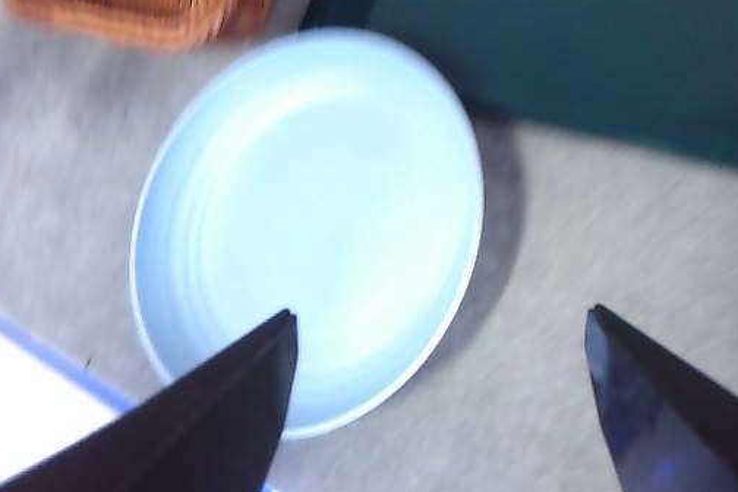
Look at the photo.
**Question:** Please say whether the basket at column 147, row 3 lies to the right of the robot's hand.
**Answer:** No.

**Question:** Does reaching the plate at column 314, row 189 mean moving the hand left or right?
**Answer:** Left.

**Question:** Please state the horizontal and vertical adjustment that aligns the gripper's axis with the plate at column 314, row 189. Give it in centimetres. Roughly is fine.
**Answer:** 7 centimetres to the left; 6 centimetres down.

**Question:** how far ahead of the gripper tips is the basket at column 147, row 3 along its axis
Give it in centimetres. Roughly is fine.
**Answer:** 34 centimetres.

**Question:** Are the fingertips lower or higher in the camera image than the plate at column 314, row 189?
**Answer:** Lower.

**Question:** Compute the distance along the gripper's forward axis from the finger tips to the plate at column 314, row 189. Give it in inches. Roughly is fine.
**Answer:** 8 inches.

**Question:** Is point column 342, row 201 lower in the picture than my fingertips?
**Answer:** No.

